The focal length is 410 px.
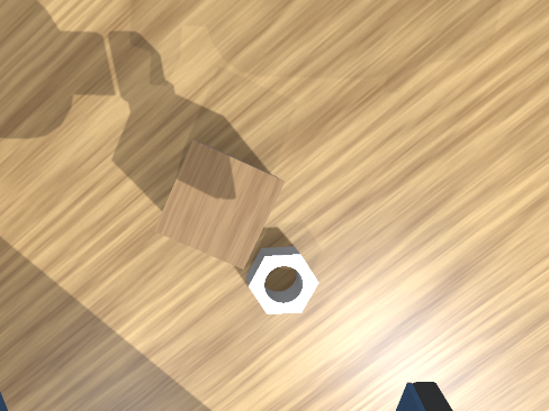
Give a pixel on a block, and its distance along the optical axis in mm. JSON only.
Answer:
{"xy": [218, 204], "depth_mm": 180}

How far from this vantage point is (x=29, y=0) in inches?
7.67

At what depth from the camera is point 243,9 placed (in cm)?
21.1

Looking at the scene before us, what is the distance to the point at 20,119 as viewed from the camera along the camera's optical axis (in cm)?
20.2

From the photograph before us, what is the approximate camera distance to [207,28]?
0.210 meters

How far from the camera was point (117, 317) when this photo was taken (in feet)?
0.737

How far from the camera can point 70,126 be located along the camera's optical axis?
0.676 ft

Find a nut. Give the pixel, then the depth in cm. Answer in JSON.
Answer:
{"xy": [284, 298], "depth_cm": 22.6}

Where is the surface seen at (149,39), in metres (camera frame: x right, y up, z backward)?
(-0.065, 0.084, -0.206)

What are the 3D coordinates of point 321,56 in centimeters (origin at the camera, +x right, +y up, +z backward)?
(2.2, 7.6, -22.1)

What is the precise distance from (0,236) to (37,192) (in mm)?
33

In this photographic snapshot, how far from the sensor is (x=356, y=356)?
0.817 feet

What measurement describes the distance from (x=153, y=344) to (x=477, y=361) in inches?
7.51

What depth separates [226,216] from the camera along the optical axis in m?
0.181
